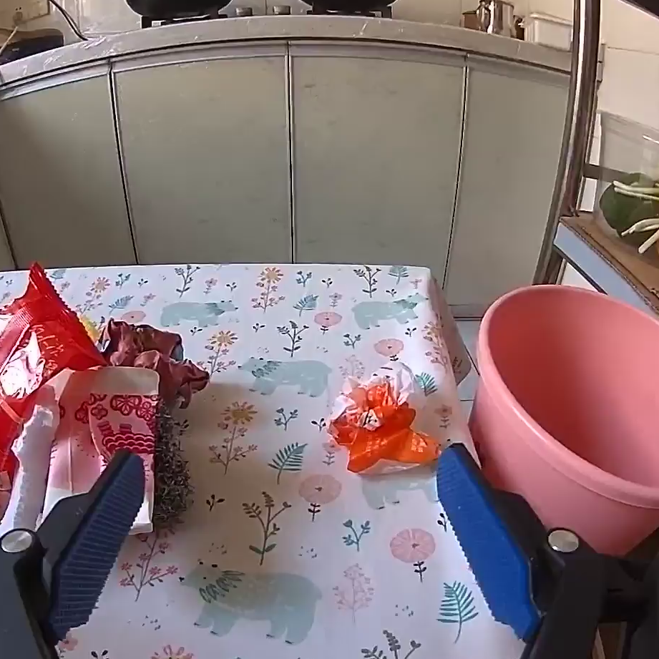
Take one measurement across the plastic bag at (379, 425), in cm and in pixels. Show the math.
Physical size ≈ 5.2 cm
Endpoints: (364, 383), (395, 470)
Size in pixels = √((395 - 364)² + (470 - 383)²) = 92 px
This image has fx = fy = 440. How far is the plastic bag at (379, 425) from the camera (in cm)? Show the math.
Depth = focal length · physical size / size in pixels = 440 · 5.2 / 92 = 24.9 cm
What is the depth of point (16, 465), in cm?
18.4
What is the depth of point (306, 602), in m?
0.178
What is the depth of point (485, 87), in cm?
81.9
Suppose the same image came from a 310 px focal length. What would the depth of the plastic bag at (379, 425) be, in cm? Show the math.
Depth = focal length · physical size / size in pixels = 310 · 5.2 / 92 = 17.5 cm
